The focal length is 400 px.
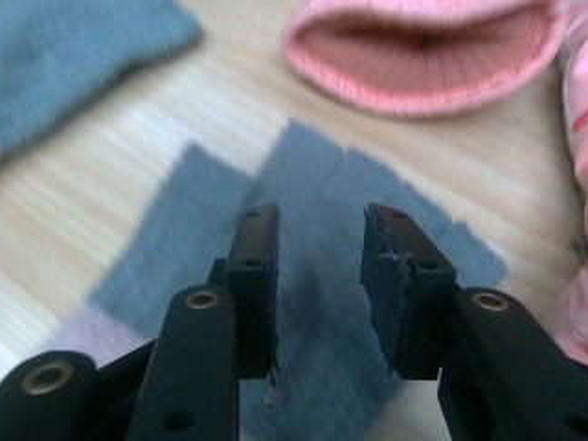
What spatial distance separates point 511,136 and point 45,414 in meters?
0.187

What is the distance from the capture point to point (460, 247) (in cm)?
14.4

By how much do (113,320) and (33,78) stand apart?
0.349ft

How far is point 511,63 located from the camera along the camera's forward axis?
0.150 metres

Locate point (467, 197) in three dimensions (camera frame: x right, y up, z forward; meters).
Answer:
(0.069, 0.009, 0.160)

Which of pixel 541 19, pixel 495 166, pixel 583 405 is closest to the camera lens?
pixel 583 405

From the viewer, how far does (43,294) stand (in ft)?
0.435

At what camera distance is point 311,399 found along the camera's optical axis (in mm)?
97

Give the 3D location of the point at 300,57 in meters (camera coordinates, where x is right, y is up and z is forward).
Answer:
(0.002, 0.066, 0.161)

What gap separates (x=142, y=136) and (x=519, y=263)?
0.505 ft

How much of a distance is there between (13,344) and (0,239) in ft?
0.127

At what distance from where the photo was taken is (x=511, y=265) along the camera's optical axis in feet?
0.491

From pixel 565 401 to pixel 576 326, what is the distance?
0.263 ft

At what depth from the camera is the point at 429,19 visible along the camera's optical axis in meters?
0.134

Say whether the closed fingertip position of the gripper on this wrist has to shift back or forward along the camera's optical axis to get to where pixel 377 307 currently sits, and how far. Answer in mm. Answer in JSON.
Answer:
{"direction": "back", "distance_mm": 27}

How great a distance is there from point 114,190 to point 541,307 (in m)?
0.162

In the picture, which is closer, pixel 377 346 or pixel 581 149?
pixel 377 346

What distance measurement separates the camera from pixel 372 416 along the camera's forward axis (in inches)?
4.14

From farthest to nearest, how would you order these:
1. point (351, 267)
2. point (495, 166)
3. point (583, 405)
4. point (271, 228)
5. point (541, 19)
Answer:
point (495, 166) > point (541, 19) > point (351, 267) > point (271, 228) > point (583, 405)

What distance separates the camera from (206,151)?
6.28 inches

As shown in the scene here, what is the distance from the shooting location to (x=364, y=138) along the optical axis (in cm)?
16.8

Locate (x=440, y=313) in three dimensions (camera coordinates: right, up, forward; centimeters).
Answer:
(2.6, -1.6, 7.1)

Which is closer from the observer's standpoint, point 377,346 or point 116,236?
point 377,346

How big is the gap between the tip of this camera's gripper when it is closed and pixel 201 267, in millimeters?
39

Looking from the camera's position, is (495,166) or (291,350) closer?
(291,350)

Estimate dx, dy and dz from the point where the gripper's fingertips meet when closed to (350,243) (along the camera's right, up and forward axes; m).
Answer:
(0.012, -0.001, 0.010)

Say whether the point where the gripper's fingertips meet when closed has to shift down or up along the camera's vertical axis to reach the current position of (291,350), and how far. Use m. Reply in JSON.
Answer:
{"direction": "down", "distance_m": 0.027}
